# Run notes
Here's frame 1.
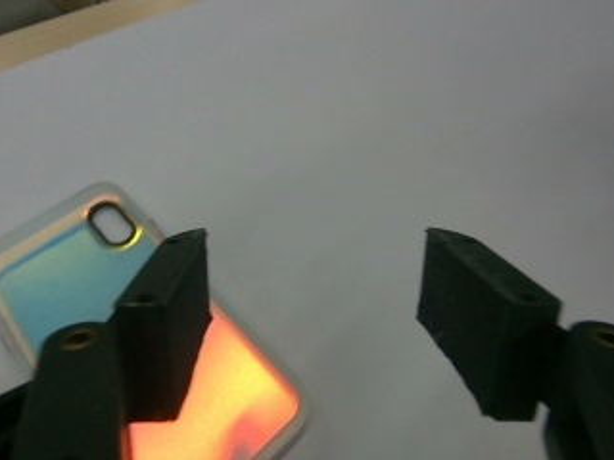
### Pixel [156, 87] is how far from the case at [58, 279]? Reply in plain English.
My estimate is 15.4 centimetres.

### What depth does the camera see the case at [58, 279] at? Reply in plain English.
It's about 17.7 centimetres away.

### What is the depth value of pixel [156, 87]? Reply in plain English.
It's about 27.5 centimetres away.

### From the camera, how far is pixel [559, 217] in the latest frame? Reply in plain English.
The camera is 22.8 centimetres from pixel [559, 217] in the latest frame.

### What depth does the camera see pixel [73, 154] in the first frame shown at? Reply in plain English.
Its depth is about 22.8 centimetres.

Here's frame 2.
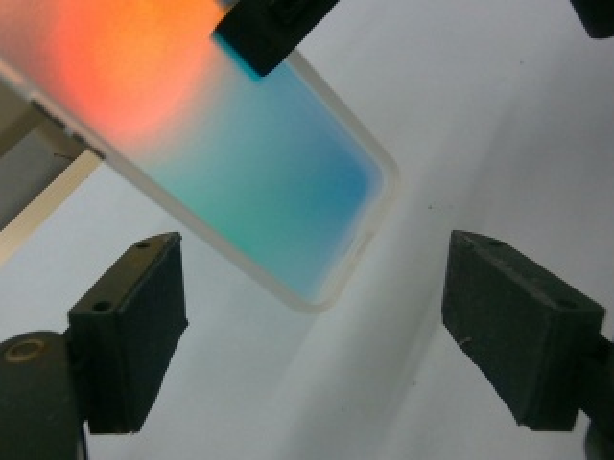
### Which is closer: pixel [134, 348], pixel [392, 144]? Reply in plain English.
Pretty sure it's pixel [134, 348].

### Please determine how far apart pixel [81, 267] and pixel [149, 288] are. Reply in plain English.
Best guess: 27.7 centimetres.

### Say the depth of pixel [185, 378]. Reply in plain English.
Approximately 22.6 centimetres.

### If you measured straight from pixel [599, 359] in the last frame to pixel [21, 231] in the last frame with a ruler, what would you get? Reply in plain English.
They're about 48.7 centimetres apart.

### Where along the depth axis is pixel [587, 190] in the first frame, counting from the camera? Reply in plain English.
Roughly 24.3 centimetres from the viewpoint.

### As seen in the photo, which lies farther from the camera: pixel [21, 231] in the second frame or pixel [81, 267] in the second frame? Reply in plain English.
Pixel [21, 231] in the second frame lies farther out.

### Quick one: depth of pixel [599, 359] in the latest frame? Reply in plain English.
The depth is 6.9 centimetres.

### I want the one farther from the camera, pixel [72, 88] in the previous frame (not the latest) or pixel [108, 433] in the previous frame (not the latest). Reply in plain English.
Pixel [72, 88] in the previous frame (not the latest), it's more distant.

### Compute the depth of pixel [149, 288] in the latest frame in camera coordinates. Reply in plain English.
Around 7.8 centimetres.

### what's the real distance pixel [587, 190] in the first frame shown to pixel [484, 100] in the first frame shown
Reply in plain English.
My estimate is 9.1 centimetres.

